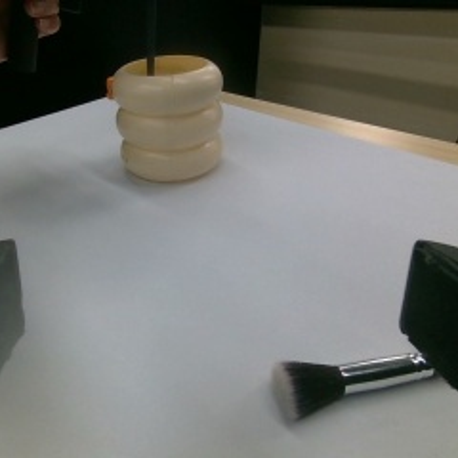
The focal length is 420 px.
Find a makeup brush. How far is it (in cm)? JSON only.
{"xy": [312, 386], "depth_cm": 18.7}
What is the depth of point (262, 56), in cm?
165.8
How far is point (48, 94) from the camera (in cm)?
94.0
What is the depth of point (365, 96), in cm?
144.7
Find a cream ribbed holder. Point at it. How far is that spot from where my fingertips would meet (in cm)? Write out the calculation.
Where the fingertips would meet: pixel (207, 252), depth ≈ 11.2 cm
Cream ribbed holder: pixel (168, 113), depth ≈ 35.4 cm
Ahead = object depth - fingertip depth = 35.4 - 11.2 = 24.2 cm
Right of the fingertips ≈ -1.4 cm
Down from the fingertips ≈ -10.4 cm
Total distance = √(ahead² + right² + down²) = √(24.2² + (-1.4)² + (-10.4)²) = 26.4 cm
